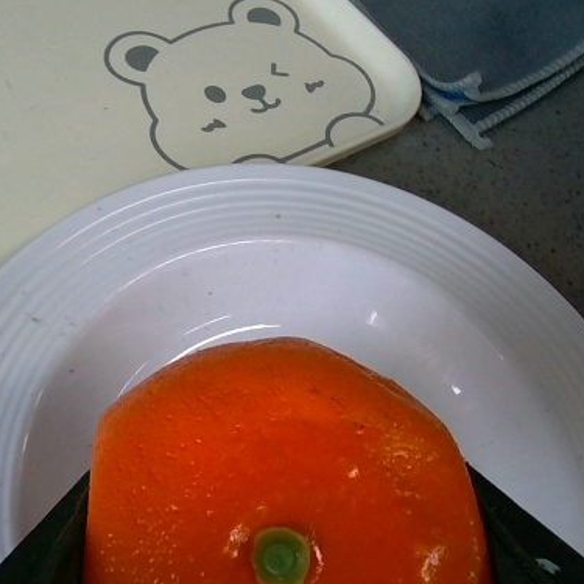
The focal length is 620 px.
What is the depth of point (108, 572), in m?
0.075
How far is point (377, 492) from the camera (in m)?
0.076
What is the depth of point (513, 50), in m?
0.300
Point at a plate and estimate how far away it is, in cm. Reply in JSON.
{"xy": [190, 260], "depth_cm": 19.6}
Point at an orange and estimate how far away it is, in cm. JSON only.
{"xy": [259, 457], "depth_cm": 7.8}
